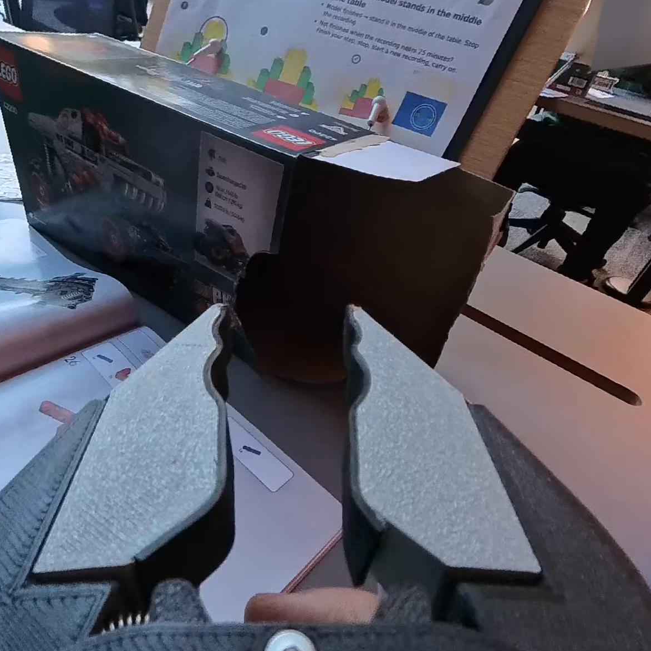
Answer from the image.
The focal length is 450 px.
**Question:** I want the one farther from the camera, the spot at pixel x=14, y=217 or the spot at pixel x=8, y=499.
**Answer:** The spot at pixel x=14, y=217 lies farther out.

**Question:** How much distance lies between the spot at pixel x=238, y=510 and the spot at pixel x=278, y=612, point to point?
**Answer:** Just about 8.2 cm.

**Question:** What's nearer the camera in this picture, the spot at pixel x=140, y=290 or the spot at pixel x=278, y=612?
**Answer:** Looks like the spot at pixel x=278, y=612.

